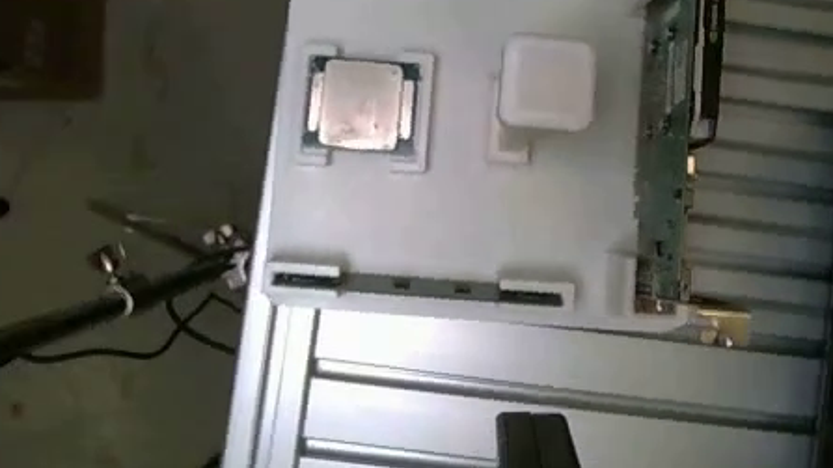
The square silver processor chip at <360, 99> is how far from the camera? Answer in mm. The depth is 350 mm.
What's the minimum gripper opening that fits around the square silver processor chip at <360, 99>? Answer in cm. About 4.9 cm.
